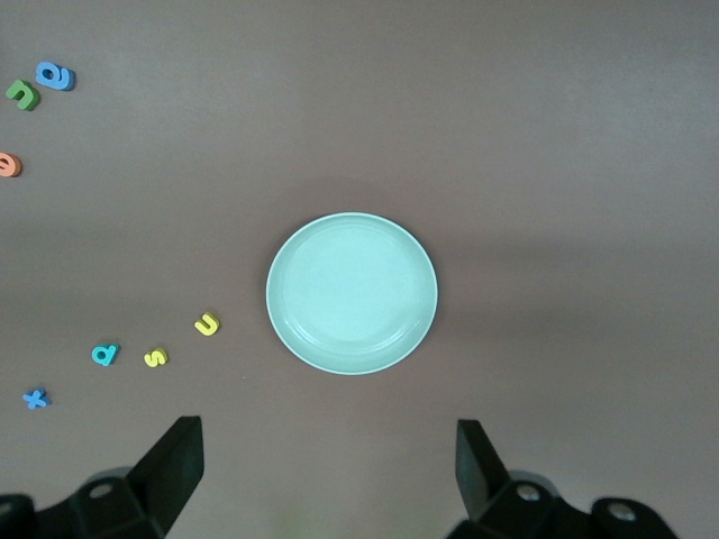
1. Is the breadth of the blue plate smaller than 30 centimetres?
yes
